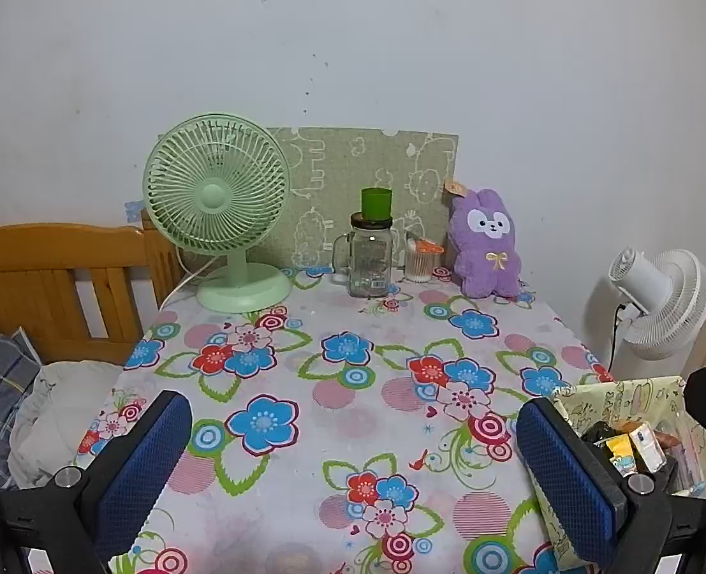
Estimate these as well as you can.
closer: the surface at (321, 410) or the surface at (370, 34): the surface at (321, 410)
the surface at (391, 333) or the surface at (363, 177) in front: the surface at (391, 333)
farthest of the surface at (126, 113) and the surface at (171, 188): the surface at (126, 113)
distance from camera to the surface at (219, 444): 38 cm
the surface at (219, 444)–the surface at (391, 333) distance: 31 cm
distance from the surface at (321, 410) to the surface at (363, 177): 47 cm
